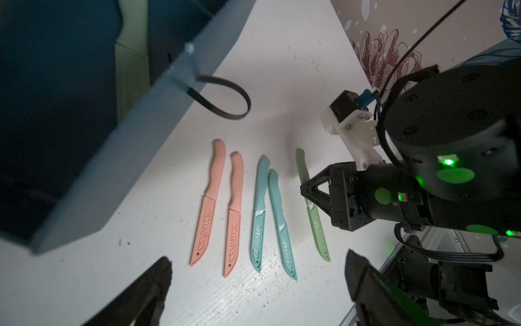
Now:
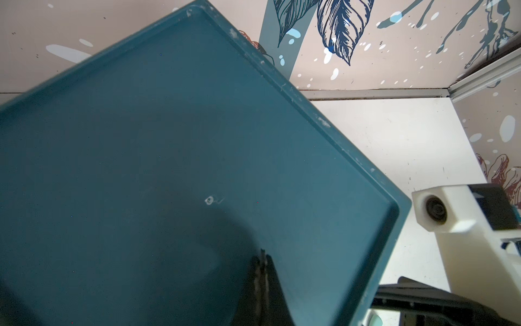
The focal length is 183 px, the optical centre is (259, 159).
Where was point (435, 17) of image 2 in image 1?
out of view
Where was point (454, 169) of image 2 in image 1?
[329, 43]
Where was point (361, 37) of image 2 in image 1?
out of view
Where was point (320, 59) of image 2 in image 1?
out of view
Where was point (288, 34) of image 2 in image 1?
out of view
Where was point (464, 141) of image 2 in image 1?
[336, 21]
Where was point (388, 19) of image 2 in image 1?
out of view
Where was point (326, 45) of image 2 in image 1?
out of view
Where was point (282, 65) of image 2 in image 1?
out of view
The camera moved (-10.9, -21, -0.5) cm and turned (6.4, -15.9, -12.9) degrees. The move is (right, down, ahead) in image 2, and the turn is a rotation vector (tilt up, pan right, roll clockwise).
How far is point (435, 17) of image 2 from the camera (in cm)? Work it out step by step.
Match in image 1: out of view, so can't triangulate
Depth by eye ≈ 35.7 cm
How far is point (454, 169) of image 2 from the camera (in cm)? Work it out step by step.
Match in image 1: (329, 43)
Lens distortion: small, but non-square pixels can throw off triangulation
Depth by eye ≈ 47.0 cm
